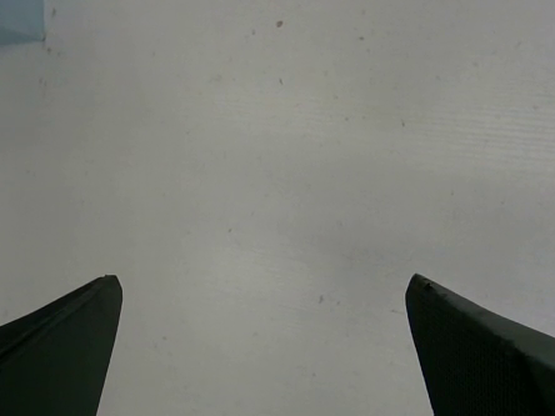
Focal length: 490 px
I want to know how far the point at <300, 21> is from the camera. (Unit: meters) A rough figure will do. roughly 0.40 m
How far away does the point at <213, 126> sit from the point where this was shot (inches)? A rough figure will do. roughly 17 in
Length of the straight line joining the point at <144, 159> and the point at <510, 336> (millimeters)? roughly 424 mm
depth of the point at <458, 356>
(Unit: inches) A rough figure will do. roughly 4 in
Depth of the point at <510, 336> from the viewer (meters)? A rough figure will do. roughly 0.09 m
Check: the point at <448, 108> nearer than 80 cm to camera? yes
